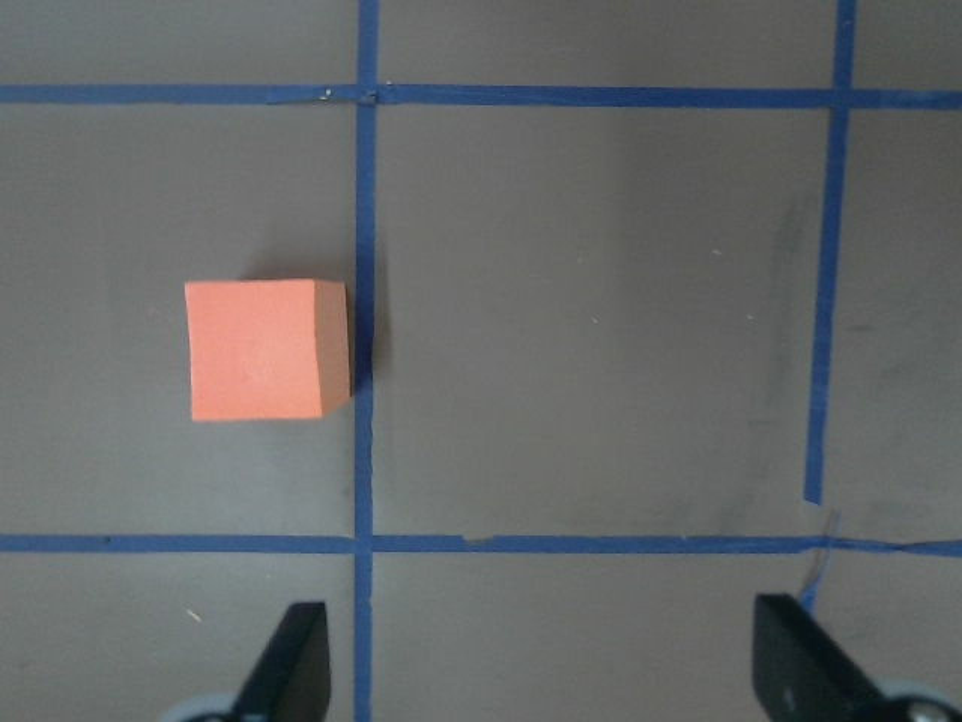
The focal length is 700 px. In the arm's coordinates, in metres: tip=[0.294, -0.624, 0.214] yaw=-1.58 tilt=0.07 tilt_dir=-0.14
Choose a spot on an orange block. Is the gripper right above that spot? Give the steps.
Orange block: pixel (268, 339)
Spot straight below the gripper: (504, 453)
Offset right in the image ≈ -0.106 m
Offset up in the image ≈ 0.064 m
Image right, in the arm's axes = (cos(yaw), sin(yaw)) = (cos(-1.58), sin(-1.58)) = (-0.009, -1.000)
Image up, in the arm's axes = (-sin(yaw), cos(yaw)) = (1.000, -0.009)
Move = offset right * image right + offset up * image up = -0.106 * (-0.009, -1.000) + 0.064 * (1.000, -0.009) = (0.065, 0.105) m
Target = tip + move = (0.294, -0.624) + (0.065, 0.105) = (0.359, -0.519) m
Length of the move = sqrt(0.065^2 + 0.105^2) = 0.123 m
Lined up (within 0.02 m)? 0.123 >= 0.02, so no
